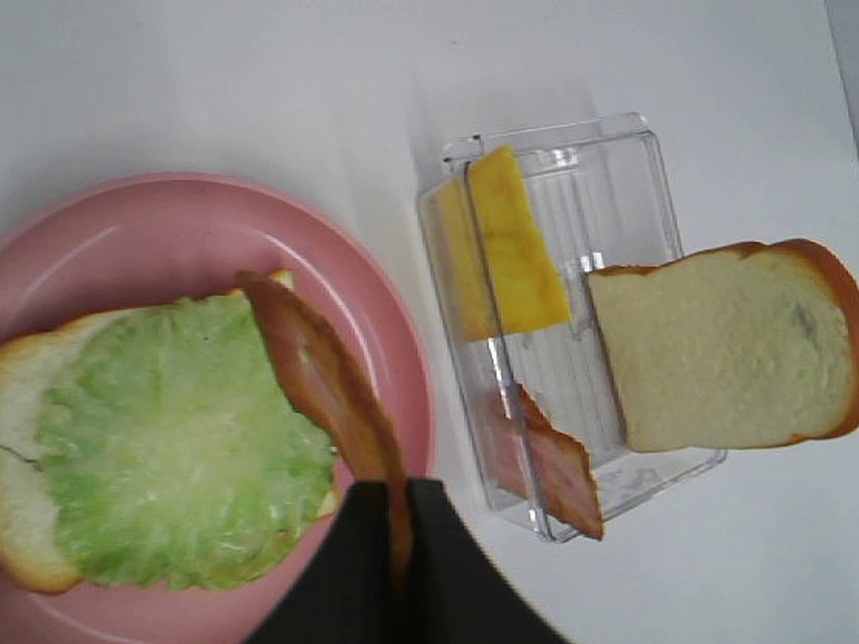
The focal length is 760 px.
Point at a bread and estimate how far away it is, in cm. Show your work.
Position in the image: (741, 342)
Endpoints: (719, 248), (755, 447)
Size in the image = √((755 − 719)² + (447 − 248)²) = 202 px
Physical size ≈ 9.9 cm
Depth = focal length × physical size ÷ size in the image = 760 × 9.9 ÷ 202 = 37.2 cm
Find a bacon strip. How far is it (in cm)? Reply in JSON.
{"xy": [559, 455], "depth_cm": 32.8}
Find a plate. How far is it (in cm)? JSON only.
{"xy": [144, 239], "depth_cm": 31.6}
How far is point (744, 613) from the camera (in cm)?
49.0
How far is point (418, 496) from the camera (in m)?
0.109
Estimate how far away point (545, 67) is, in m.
0.443
